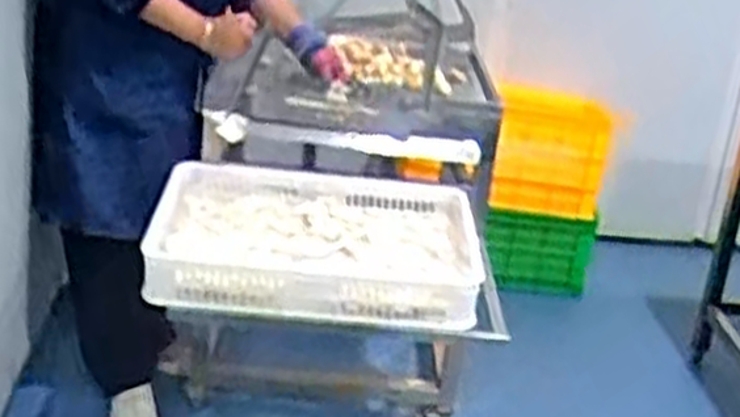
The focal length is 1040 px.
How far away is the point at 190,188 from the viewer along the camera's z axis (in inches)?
79.81

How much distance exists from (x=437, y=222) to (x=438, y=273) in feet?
0.575

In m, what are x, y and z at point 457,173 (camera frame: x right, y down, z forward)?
(0.179, -0.071, 2.135)

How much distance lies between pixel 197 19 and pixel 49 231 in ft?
1.739

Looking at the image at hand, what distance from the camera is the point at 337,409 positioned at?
7.684ft

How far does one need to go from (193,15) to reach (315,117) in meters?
0.306

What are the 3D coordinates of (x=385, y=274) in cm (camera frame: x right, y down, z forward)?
(2.7, 11.8, 185.7)

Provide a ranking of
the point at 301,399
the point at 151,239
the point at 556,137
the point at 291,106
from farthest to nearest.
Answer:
the point at 556,137, the point at 301,399, the point at 291,106, the point at 151,239

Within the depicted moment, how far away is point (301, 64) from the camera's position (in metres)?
2.074

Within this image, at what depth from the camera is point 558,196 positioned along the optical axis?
2.821m

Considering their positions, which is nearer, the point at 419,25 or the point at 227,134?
the point at 227,134

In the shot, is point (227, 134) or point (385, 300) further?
point (227, 134)

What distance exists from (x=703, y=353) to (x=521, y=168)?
67.3cm

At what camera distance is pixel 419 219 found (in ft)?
6.784

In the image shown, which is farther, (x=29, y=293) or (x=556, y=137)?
(x=556, y=137)

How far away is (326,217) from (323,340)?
1.290ft

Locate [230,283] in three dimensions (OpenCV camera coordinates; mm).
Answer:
(-241, 130, 1805)

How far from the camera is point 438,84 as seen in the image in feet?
6.850

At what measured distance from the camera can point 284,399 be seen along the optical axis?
90.39 inches

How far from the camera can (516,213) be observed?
2907 millimetres

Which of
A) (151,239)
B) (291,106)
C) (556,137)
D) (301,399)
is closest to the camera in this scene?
(151,239)

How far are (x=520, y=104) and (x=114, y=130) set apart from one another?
3.750ft

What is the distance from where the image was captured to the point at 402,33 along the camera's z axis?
237.2cm
